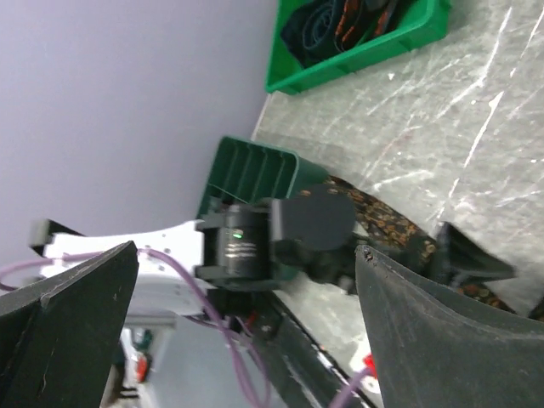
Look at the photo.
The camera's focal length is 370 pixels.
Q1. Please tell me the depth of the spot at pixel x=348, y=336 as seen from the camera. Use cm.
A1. Approximately 56.0 centimetres.

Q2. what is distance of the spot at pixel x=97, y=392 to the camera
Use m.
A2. I'd estimate 0.110 metres.

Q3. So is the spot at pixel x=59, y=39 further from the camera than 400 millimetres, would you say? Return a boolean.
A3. true

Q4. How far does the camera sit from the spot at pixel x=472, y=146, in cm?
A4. About 47.1 centimetres.

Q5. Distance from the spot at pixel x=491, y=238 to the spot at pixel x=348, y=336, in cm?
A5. The distance is about 24.7 centimetres.

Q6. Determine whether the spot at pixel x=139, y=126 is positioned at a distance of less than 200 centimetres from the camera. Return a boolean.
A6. true

